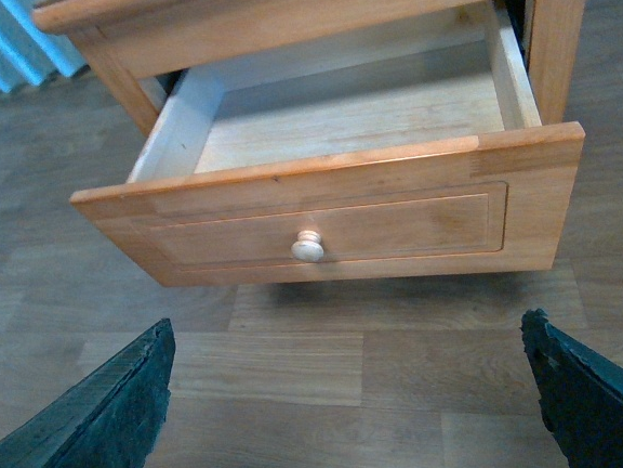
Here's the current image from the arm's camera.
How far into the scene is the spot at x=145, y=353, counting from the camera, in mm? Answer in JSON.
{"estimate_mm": 83}
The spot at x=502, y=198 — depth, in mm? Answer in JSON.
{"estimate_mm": 284}
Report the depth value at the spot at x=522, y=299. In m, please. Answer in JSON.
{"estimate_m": 0.595}
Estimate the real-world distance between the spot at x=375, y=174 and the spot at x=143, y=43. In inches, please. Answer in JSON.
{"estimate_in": 10.8}
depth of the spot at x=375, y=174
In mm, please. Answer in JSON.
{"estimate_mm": 278}
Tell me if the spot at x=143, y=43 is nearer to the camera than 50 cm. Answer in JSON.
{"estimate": true}
